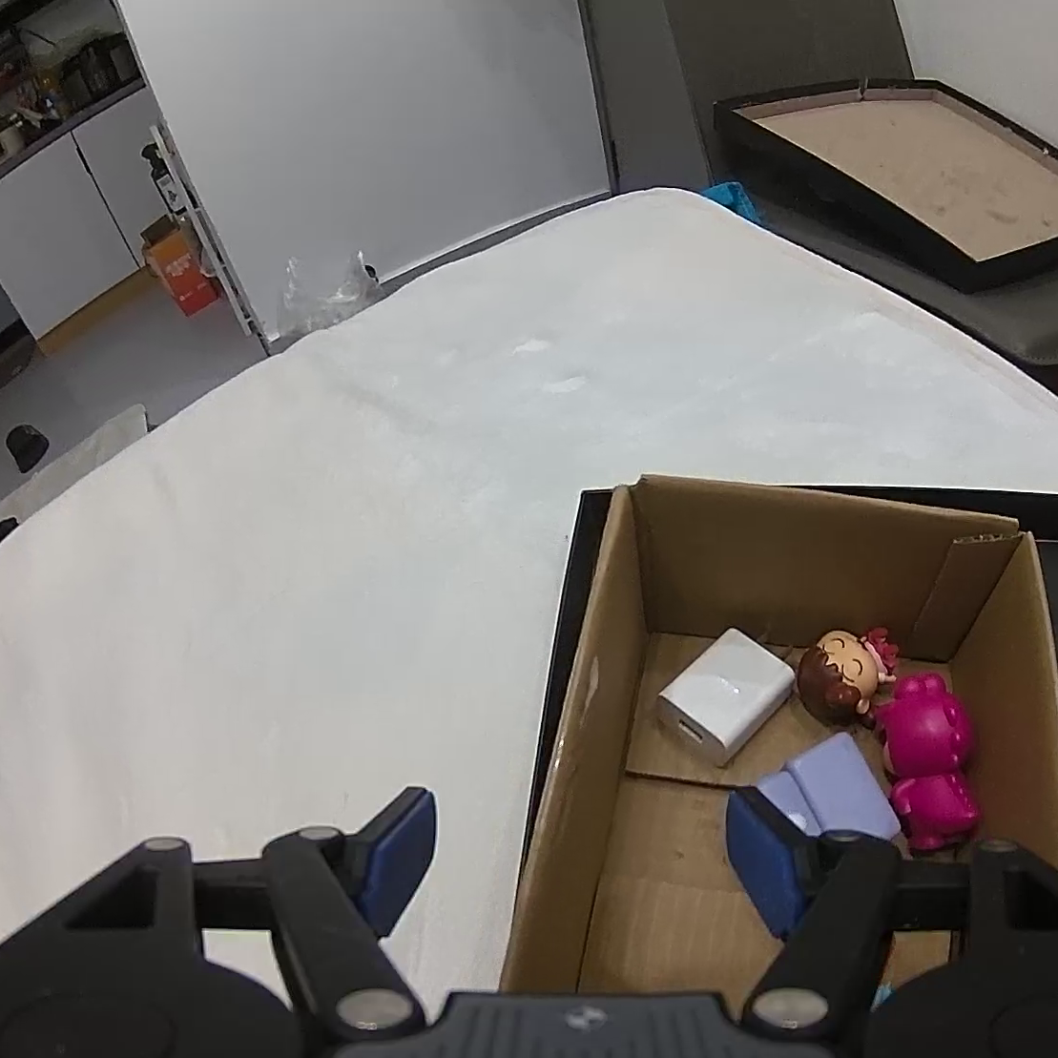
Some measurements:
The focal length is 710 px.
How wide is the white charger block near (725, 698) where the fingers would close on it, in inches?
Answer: 2.0 in, roughly.
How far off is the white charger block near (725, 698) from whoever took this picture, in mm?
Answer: The depth is 272 mm.
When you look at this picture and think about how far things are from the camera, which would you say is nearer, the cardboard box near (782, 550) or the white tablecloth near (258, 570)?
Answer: The cardboard box is the nearer one.
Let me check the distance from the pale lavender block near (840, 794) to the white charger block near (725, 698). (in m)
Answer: Estimated: 0.063 m.
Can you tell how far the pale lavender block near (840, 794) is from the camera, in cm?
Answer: The depth is 22.7 cm.
